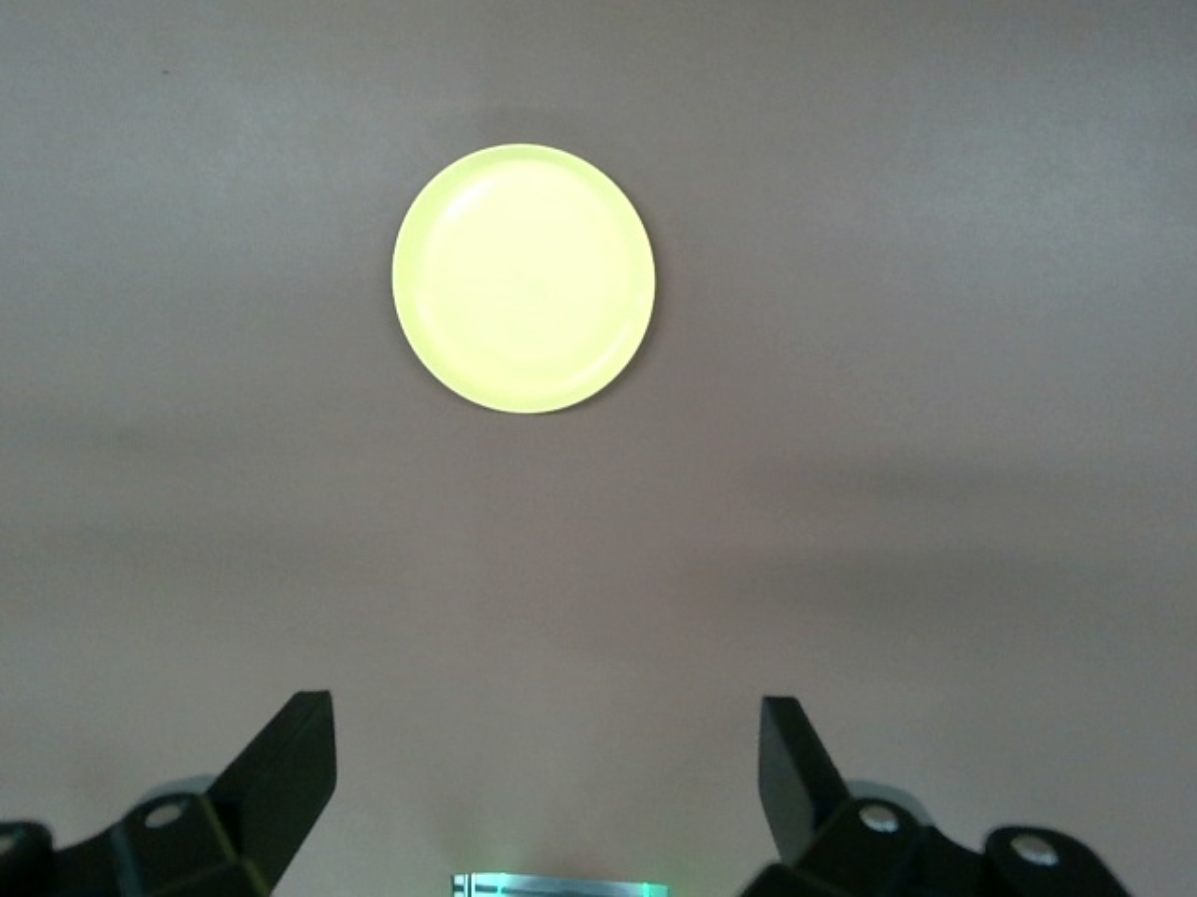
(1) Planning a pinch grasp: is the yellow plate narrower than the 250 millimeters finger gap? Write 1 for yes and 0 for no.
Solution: 1
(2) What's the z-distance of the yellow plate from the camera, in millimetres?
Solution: 516 millimeters.
